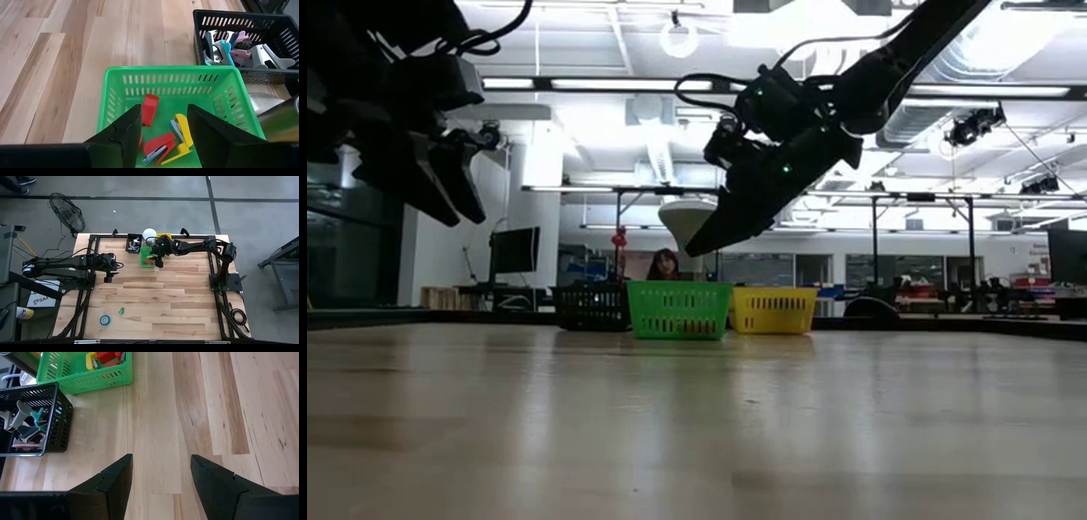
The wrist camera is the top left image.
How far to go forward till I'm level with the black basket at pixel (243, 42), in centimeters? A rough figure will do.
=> The black basket at pixel (243, 42): 16 cm.
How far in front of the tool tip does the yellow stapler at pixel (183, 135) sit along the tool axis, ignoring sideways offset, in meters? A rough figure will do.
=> Roughly 0.04 m ahead of the tips.
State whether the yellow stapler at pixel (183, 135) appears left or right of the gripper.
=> Should be right.
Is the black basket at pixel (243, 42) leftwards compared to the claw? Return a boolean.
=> false
